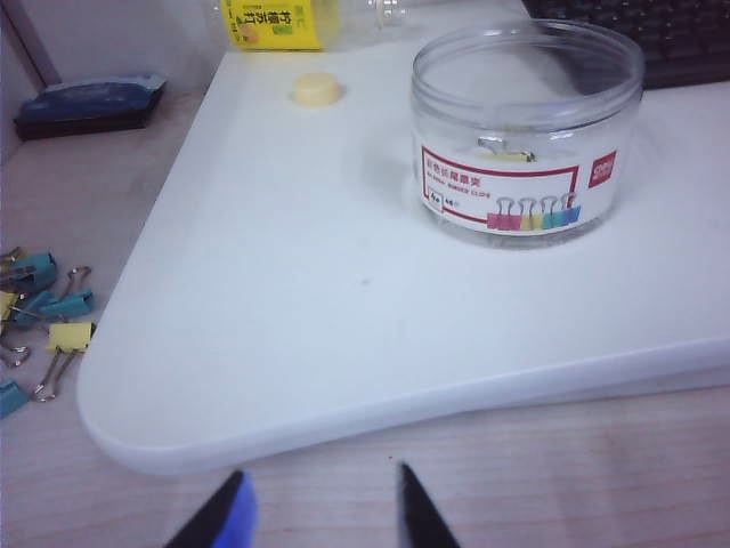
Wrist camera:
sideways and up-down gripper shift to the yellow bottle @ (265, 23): Left by 8.7 cm / up by 5.3 cm.
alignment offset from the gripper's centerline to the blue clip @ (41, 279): Left by 20.5 cm / down by 8.3 cm.
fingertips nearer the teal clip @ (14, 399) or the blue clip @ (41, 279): The teal clip.
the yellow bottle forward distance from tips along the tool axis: 42.1 cm.
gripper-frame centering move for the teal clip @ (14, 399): Left by 17.7 cm / down by 10.6 cm.
